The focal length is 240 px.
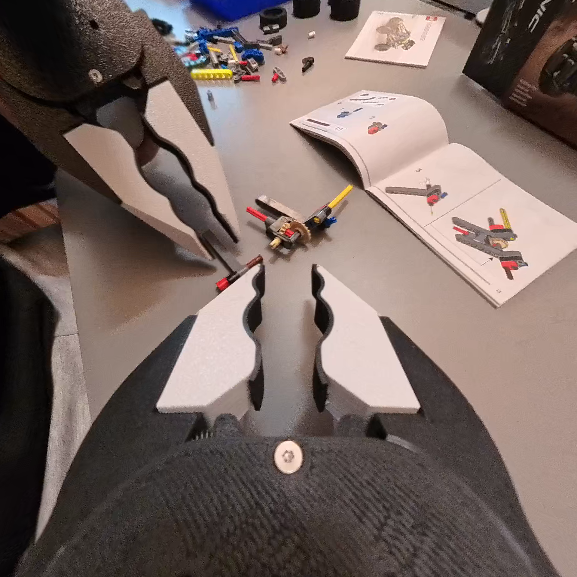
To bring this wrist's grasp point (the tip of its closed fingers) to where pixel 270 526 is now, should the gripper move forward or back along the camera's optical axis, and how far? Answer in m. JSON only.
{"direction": "back", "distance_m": 0.112}

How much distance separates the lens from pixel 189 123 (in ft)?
0.50

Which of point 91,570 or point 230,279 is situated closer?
point 91,570

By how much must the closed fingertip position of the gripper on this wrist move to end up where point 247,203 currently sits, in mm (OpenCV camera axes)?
(-38, -63, 70)

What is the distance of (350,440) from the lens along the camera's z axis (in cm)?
5.2

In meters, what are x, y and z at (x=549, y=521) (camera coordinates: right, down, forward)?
(0.126, 0.112, 0.117)

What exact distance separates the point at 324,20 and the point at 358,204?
384 millimetres

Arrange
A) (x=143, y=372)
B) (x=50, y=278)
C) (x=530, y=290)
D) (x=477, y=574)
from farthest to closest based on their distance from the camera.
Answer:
(x=50, y=278) → (x=530, y=290) → (x=143, y=372) → (x=477, y=574)

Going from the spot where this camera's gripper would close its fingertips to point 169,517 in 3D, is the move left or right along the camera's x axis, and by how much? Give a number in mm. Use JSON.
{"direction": "left", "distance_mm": 21}

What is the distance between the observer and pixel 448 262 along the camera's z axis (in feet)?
0.59

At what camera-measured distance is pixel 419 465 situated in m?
0.05

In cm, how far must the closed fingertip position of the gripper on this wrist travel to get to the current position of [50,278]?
29.3

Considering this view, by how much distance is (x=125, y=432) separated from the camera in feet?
0.19

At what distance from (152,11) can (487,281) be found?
0.69 meters

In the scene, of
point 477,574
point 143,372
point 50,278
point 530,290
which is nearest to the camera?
point 477,574

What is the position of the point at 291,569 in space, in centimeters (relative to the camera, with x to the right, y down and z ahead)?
(0.0, 4.3, 3.7)

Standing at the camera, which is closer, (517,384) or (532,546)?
(532,546)

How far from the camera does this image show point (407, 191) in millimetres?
211

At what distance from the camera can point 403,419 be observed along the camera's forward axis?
0.198 ft

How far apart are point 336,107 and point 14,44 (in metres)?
0.25

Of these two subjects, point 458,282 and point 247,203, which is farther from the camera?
point 247,203

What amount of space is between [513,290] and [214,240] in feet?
0.73

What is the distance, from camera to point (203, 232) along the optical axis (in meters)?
0.21

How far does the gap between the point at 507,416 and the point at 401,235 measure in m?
0.13

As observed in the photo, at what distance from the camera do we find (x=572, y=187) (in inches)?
8.03

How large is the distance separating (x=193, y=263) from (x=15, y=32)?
0.460 feet

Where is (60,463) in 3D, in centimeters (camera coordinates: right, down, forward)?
(-17.2, 13.2, 18.2)
